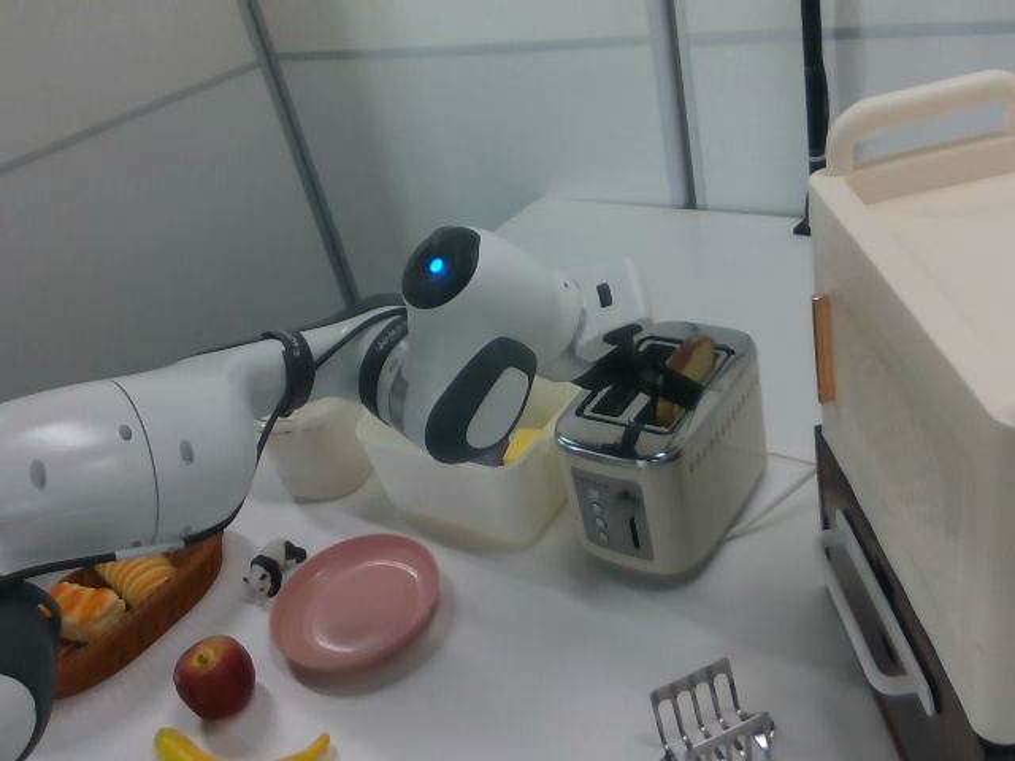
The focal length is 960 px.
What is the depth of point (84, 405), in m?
0.564
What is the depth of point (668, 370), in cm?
85.8
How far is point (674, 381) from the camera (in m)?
0.865
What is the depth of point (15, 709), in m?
0.493
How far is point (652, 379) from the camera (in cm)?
86.4
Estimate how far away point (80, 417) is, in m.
0.557
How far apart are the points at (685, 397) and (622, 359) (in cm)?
8.2
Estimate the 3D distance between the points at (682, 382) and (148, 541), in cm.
48.2
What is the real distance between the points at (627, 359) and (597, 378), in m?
0.033
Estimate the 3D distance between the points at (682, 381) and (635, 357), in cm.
4.9
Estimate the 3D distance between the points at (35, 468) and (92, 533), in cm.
5.1
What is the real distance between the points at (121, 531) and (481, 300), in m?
0.288
